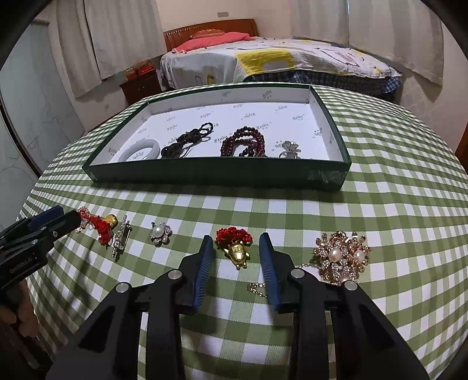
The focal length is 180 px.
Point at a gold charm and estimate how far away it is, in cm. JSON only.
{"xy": [236, 252], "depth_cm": 12.1}
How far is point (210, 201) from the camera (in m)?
0.16
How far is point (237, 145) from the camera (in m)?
0.21
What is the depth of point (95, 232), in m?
0.15
